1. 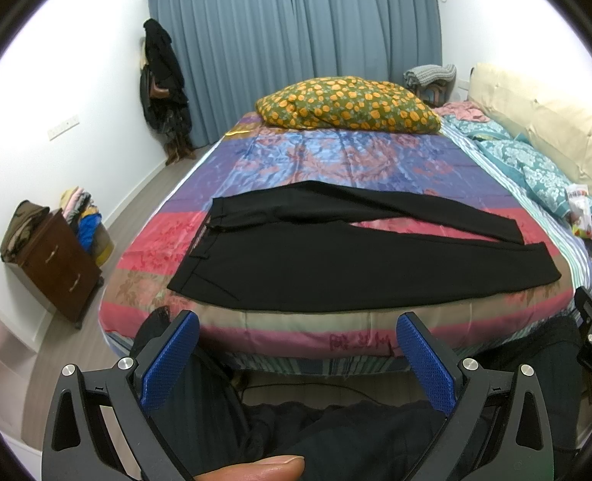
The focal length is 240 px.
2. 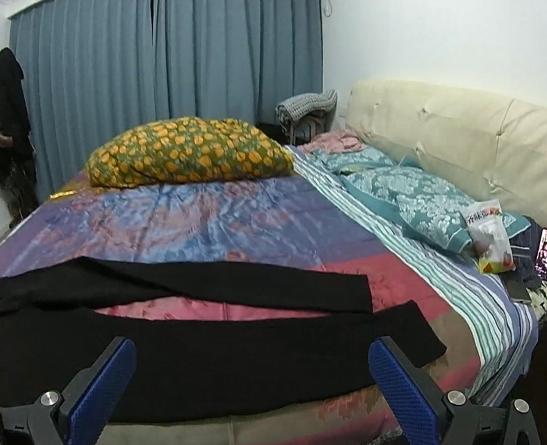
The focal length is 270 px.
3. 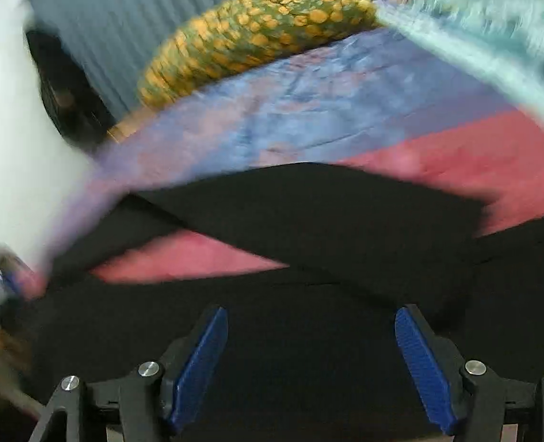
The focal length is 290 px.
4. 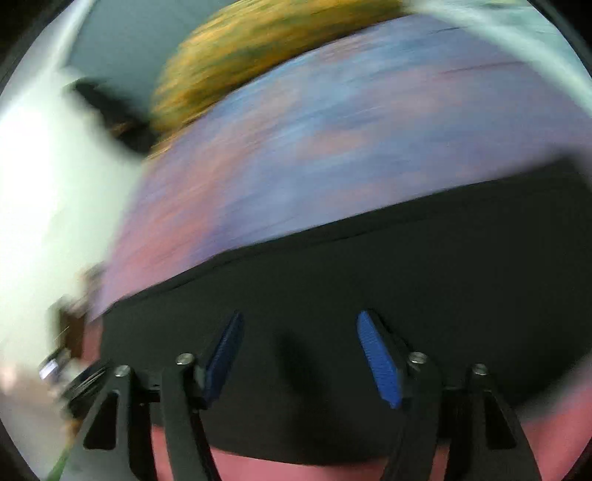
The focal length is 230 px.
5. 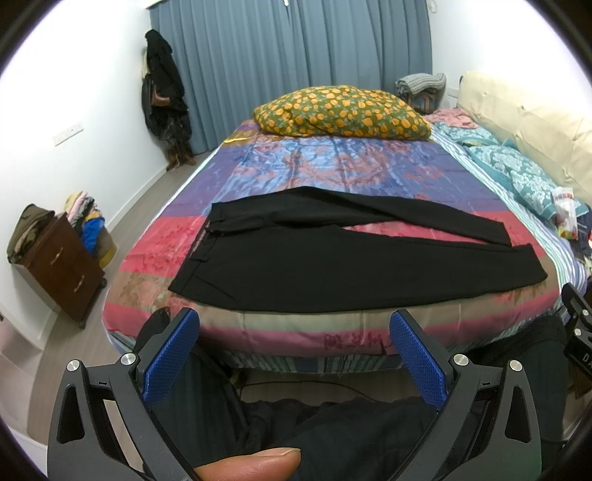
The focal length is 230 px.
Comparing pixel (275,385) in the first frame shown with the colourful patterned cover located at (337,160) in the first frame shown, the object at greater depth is the colourful patterned cover located at (337,160) in the first frame shown.
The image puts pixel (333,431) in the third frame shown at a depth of 140 millimetres.
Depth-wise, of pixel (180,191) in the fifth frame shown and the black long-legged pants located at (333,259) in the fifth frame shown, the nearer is the black long-legged pants located at (333,259) in the fifth frame shown.
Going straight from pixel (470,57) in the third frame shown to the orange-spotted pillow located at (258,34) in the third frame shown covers 654 millimetres.
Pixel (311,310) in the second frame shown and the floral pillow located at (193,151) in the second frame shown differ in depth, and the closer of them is pixel (311,310) in the second frame shown.
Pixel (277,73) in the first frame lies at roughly 2035 millimetres from the camera.
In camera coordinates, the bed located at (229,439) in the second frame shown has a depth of 243 millimetres.
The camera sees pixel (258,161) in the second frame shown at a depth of 1142 millimetres.
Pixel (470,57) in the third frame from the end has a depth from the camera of 395 millimetres.
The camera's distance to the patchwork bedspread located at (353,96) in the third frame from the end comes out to 461 millimetres.
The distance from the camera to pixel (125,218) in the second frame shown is 798 millimetres.
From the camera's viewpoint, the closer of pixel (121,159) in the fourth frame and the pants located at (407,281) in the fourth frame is the pants located at (407,281) in the fourth frame.
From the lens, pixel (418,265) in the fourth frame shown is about 105 millimetres away.
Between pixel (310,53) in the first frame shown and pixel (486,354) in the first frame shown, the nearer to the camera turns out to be pixel (486,354) in the first frame shown.
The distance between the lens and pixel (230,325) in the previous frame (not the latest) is 100 millimetres.
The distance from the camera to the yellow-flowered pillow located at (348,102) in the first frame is 1015 millimetres.
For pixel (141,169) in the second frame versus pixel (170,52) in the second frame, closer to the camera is pixel (141,169) in the second frame.
